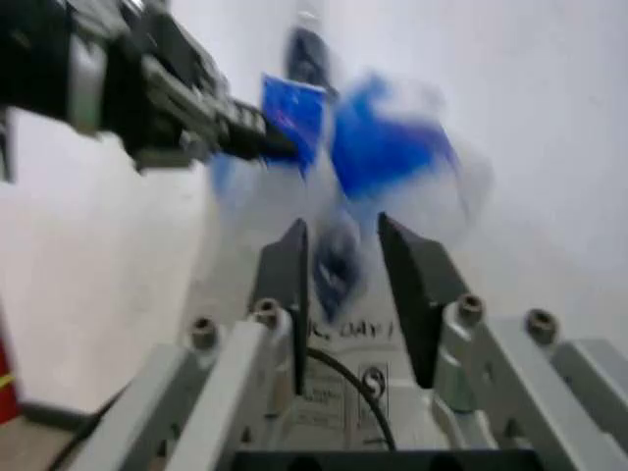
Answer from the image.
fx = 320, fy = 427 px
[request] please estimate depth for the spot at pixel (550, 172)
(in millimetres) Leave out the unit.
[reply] 408
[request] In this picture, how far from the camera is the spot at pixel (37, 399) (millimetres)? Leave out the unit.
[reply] 779
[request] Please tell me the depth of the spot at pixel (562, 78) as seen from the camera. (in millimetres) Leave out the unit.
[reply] 387
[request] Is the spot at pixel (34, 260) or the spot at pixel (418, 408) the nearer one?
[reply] spot at pixel (418, 408)
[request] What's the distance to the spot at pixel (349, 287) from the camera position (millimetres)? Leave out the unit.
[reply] 462
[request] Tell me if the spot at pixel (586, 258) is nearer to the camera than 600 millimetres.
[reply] Yes.
